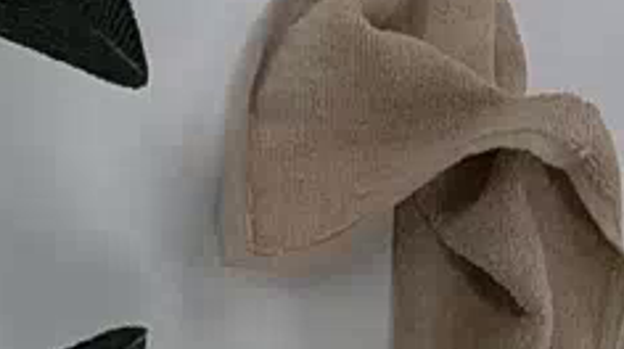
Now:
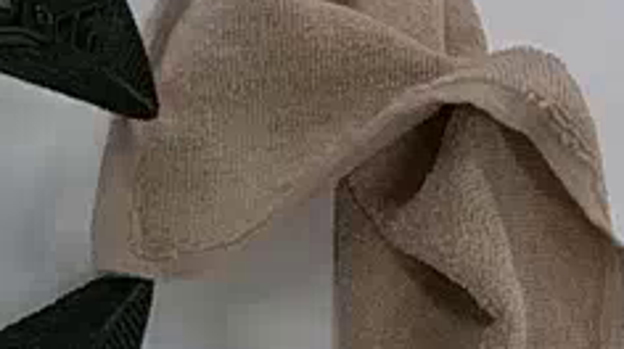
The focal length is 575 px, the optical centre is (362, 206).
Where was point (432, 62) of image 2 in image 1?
[485, 92]
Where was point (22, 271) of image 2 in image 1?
[148, 252]
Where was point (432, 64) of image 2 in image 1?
[485, 94]
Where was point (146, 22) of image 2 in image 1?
[237, 36]
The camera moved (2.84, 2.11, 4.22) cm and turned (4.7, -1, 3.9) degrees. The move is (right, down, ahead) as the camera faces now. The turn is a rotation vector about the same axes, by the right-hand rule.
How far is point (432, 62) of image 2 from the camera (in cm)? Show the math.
Match in image 1: (485, 92)
Lens distortion: small
With the camera's turn undone = (485, 92) rotated by (-4.7, 1, -3.9) degrees = (487, 132)
Parallax in y = 132 - 62 = 70 px
Pixels from centre = 132 - 206 = -74 px
Depth = (focal length × move down - pixels from centre × move ahead) / parallax = (575 × 2.11 - (-74) × 4.22) / 70 = (1213.25 - (-312.28)) / 70 = 1525.53 / 70 = 21.8 cm
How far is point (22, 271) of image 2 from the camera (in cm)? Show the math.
Match in image 1: (148, 252)
Lens distortion: small
With the camera's turn undone = (148, 252) rotated by (-4.7, 1, -3.9) degrees = (162, 314)
Parallax in x = 162 - 22 = 140 px
Pixels from centre = 162 - 362 = -200 px
Depth = (focal length × move right - pixels from centre × move ahead) / parallax = (575 × 2.84 - (-200) × 4.22) / 140 = (1633 - (-844)) / 140 = 2477 / 140 = 17.7 cm
